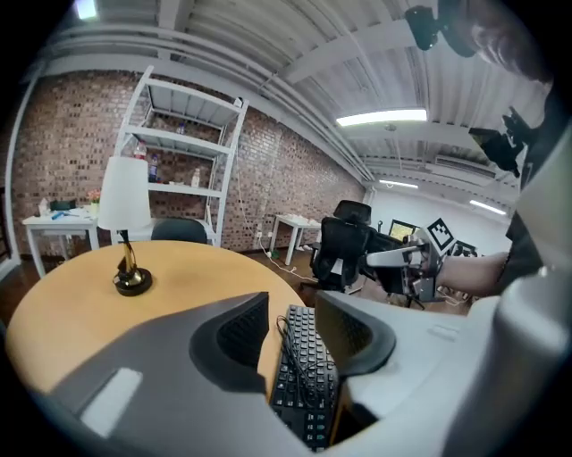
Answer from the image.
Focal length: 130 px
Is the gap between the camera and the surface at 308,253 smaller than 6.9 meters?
Yes

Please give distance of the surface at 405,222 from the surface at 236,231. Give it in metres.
5.46 meters

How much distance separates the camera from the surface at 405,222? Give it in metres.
4.04 meters

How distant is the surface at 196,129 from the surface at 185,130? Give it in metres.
0.13 meters

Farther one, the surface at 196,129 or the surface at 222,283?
The surface at 196,129

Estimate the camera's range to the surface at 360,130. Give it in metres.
2.15 meters

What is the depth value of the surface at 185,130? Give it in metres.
1.16 meters

